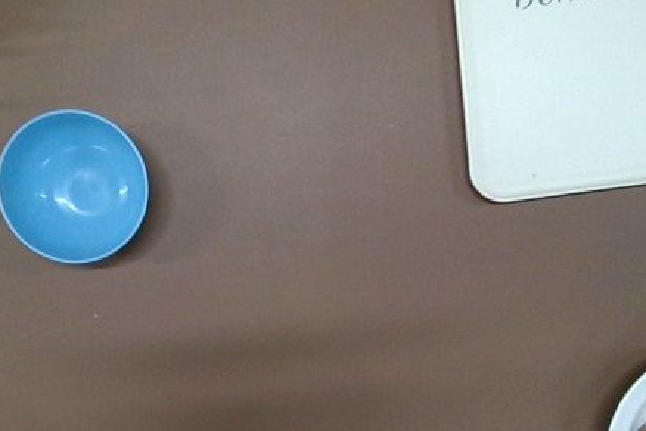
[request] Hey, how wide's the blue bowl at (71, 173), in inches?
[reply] roughly 5.4 inches
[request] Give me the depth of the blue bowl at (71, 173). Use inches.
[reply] roughly 21.5 inches
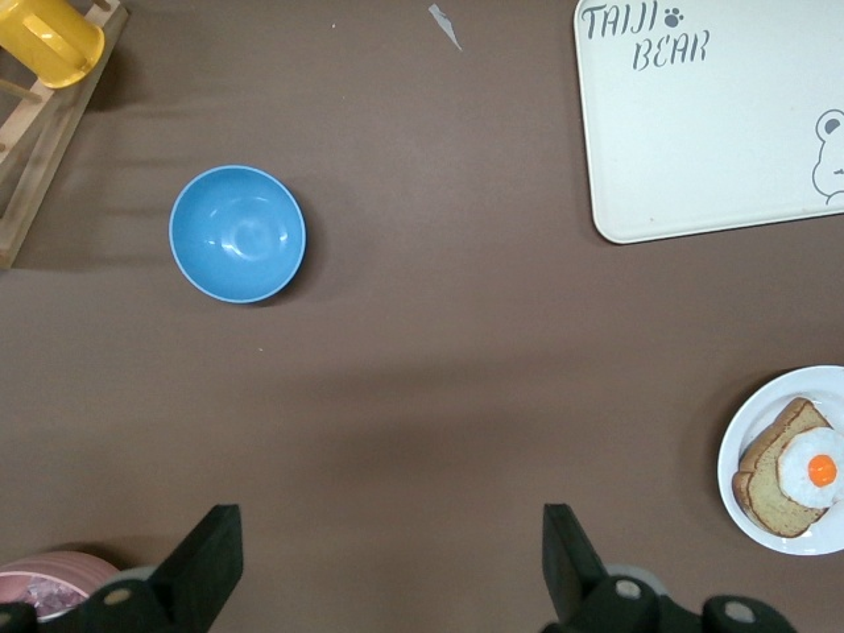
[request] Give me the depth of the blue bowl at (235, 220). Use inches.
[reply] roughly 21.5 inches
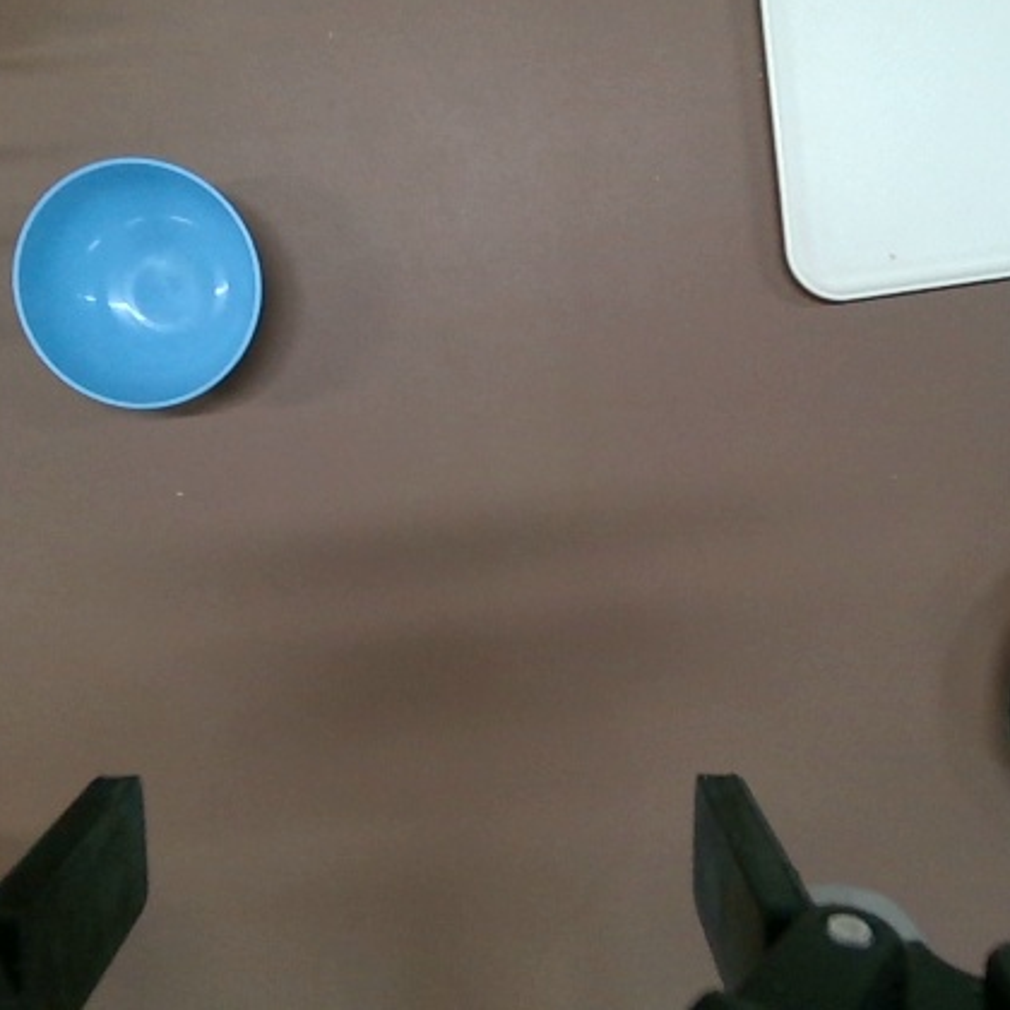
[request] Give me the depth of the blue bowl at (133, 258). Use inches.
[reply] roughly 21.5 inches
